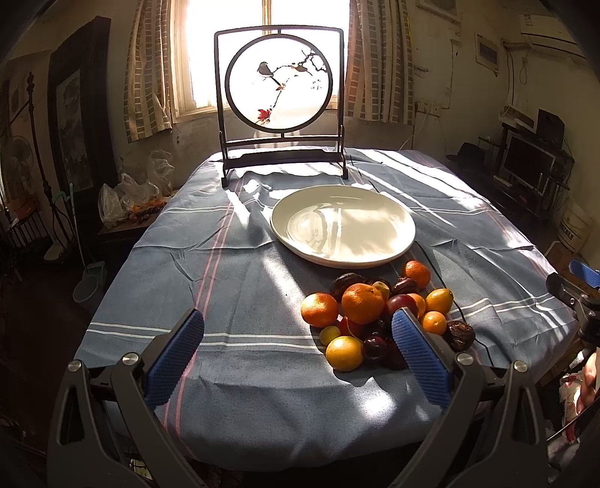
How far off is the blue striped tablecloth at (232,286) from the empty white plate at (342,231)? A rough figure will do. ~8 inches
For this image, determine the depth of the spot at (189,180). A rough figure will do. ~24 inches
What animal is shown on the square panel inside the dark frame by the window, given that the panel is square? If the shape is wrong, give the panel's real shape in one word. Round
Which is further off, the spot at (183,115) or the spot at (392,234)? the spot at (183,115)
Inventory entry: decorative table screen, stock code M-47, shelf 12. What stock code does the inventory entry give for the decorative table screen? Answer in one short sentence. The stock code is M-47.
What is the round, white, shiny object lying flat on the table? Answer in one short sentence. It is an empty plate.
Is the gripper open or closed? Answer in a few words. It is open.
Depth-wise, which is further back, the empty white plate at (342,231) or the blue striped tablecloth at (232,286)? the empty white plate
